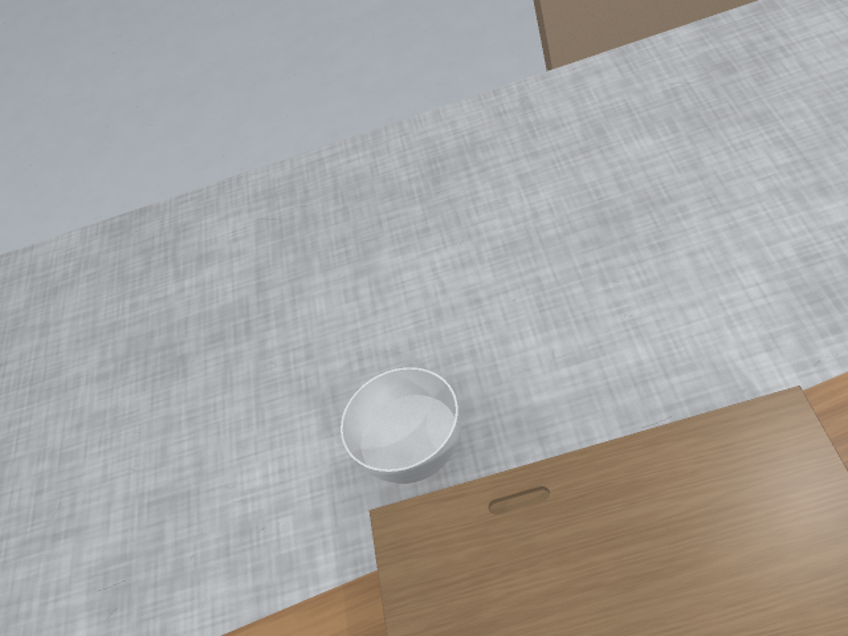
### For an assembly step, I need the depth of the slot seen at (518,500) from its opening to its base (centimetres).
0.3

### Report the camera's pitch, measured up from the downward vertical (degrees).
42

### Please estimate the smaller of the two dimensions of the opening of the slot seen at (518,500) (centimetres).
0.7

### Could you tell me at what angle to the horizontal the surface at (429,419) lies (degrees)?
0

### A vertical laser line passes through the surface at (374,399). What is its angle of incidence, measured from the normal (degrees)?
76

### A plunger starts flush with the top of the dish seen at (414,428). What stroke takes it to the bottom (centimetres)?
1.9

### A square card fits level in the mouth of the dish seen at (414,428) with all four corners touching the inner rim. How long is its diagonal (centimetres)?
5.9

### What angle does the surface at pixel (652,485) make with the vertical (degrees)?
90

